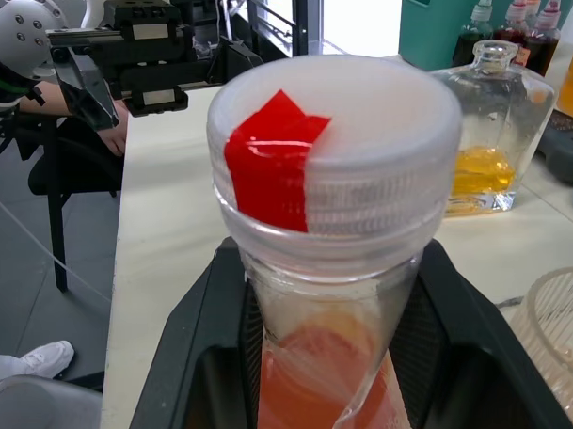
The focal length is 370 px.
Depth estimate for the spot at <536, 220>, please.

32.9 cm

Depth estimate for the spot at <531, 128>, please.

28.4 cm

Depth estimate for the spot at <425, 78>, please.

6.9 cm

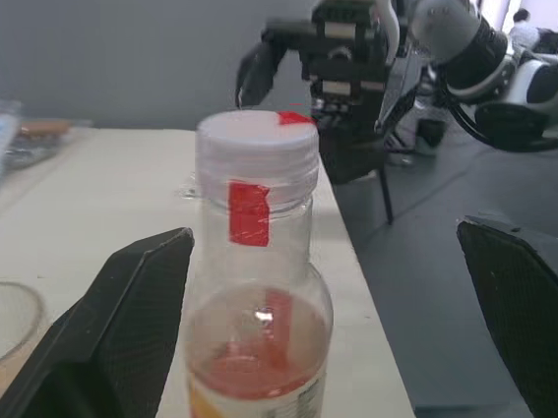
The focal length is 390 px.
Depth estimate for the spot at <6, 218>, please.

42.8 cm

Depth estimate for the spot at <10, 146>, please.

53.2 cm

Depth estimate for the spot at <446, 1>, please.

29.1 cm

